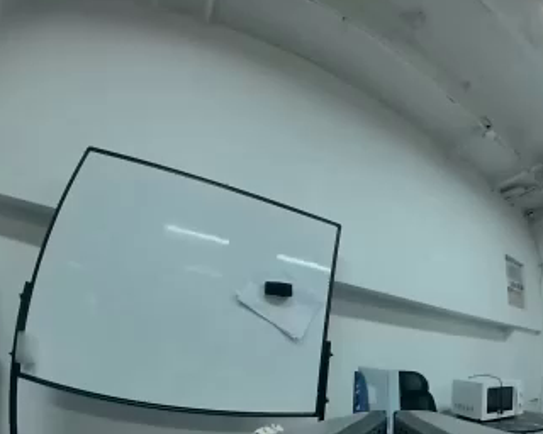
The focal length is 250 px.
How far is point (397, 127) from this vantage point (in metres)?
1.944

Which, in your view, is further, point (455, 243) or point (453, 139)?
point (453, 139)

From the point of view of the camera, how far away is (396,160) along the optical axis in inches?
70.08

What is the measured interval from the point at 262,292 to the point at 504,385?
59.88 inches

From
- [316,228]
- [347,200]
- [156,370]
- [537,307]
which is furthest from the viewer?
[537,307]

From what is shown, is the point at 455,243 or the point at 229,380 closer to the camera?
the point at 229,380

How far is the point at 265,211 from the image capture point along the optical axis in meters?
1.172

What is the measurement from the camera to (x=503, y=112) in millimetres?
1698

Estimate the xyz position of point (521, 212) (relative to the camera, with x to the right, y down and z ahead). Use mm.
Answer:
(2972, -266, 2213)

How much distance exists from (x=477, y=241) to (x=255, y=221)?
6.145 feet

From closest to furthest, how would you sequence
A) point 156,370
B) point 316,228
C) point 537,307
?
point 156,370 < point 316,228 < point 537,307

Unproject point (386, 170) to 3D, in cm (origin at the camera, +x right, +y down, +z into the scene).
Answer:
(75.9, -35.6, 170.2)

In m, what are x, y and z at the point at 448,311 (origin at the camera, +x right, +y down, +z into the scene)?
(1.181, 0.615, 1.377)

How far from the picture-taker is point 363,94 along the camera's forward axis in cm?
197.7

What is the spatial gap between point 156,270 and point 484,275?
7.338 ft

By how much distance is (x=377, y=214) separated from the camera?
1.519m

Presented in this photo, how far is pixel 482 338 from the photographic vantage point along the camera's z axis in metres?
1.466

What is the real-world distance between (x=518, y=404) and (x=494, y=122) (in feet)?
7.978

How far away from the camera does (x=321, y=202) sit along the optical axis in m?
1.450

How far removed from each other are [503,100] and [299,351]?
2.523 metres

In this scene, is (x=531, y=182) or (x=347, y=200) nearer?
(x=347, y=200)

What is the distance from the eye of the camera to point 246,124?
154.1 cm

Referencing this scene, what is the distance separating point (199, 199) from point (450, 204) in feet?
5.984
